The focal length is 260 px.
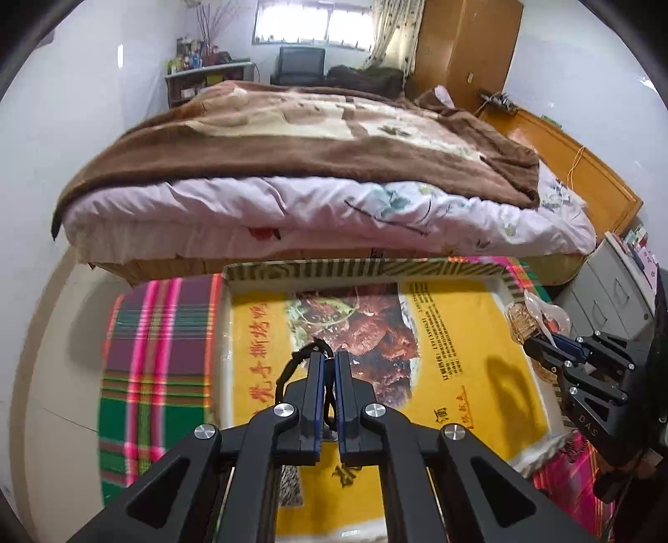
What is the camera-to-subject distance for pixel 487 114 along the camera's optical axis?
1391 mm

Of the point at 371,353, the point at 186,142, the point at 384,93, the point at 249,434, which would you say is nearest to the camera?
the point at 249,434

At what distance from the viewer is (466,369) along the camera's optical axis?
0.214 m

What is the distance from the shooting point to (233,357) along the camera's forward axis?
198mm

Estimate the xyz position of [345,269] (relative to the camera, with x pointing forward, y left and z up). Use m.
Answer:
(0.243, -0.013, 0.022)

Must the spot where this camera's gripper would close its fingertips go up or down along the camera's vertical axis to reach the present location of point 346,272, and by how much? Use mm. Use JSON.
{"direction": "up", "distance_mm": 54}

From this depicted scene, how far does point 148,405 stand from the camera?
0.158m

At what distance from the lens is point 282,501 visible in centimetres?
13.2

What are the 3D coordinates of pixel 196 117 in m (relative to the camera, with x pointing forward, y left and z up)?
(0.610, 0.439, 0.570)

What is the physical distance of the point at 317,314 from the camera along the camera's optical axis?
9.20 inches

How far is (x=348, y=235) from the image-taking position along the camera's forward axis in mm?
506

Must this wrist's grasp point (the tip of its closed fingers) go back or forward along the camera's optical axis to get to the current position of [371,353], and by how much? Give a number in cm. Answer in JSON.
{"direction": "forward", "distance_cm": 8.4}

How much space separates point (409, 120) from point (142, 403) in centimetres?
148.2

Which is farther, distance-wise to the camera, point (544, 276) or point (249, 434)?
point (544, 276)

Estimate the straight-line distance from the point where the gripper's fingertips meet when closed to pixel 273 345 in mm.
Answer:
93

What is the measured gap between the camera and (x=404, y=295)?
26.2 centimetres

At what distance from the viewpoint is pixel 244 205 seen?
443 mm

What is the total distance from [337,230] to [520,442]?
45.6 centimetres

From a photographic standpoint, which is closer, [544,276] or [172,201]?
[172,201]

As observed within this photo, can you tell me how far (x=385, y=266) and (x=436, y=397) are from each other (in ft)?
0.436

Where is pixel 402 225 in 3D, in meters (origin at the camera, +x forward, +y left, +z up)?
(0.499, -0.147, 0.136)

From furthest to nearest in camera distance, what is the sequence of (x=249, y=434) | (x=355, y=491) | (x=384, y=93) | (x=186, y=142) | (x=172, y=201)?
(x=384, y=93) → (x=186, y=142) → (x=172, y=201) → (x=355, y=491) → (x=249, y=434)

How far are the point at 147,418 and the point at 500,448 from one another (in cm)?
31.0

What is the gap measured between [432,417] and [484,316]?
143 millimetres

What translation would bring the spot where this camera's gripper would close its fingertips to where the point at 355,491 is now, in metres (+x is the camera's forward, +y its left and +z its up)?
(0.012, -0.017, -0.108)

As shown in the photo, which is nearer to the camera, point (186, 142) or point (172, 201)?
point (172, 201)

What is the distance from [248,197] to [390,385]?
40.8cm
